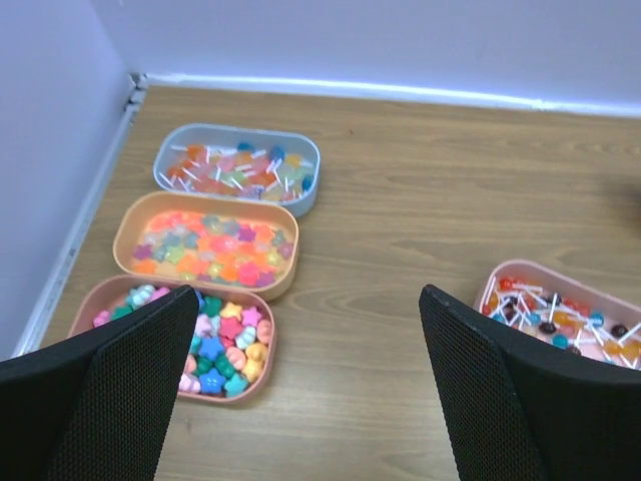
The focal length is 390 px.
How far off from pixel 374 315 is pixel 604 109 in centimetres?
46.6

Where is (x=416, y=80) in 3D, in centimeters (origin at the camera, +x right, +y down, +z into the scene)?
(13.5, -23.9, 56.8)

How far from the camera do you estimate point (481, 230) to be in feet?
1.515

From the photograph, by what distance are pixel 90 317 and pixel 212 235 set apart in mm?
145

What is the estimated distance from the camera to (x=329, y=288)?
0.428 meters

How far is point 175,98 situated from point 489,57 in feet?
1.452

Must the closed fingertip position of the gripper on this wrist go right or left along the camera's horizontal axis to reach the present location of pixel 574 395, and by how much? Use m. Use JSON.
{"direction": "right", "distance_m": 0.045}

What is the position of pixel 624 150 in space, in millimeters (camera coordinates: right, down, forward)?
(404, -126, 519)

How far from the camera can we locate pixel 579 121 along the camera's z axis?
0.546 meters

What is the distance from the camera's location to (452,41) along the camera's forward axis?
508 millimetres

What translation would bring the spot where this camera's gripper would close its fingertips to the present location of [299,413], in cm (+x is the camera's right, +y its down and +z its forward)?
(-1.6, 14.0, 22.0)

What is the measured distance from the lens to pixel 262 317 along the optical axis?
0.396m

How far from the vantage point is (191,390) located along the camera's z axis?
350 millimetres

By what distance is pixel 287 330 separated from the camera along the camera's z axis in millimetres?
407

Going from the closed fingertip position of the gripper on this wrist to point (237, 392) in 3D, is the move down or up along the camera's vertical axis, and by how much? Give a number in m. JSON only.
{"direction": "down", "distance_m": 0.117}

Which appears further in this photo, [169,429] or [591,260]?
[591,260]

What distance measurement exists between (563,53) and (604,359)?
1.259 ft

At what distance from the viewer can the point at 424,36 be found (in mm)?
507

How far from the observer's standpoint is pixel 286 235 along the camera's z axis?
0.441m

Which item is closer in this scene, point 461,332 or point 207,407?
point 461,332

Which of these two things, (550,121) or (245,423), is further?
(550,121)

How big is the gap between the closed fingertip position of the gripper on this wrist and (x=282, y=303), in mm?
277

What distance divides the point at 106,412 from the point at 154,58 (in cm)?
62.1

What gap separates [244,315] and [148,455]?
28.8cm

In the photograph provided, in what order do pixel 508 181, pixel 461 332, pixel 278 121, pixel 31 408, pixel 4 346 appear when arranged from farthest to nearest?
pixel 278 121
pixel 508 181
pixel 4 346
pixel 461 332
pixel 31 408

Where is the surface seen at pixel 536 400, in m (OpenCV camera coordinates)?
(0.038, 0.028, 0.070)

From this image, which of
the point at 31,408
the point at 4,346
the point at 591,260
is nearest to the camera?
the point at 31,408
